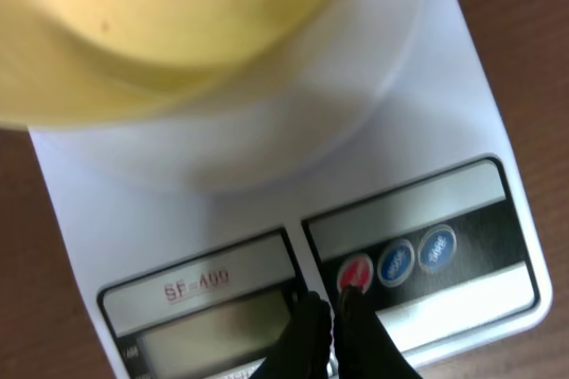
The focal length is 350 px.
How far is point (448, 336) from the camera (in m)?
0.116
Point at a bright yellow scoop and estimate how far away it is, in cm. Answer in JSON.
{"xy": [102, 59], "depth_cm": 9.4}
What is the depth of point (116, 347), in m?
0.115
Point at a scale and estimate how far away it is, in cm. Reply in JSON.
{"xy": [398, 220], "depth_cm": 11.2}
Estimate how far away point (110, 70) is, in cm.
9.4
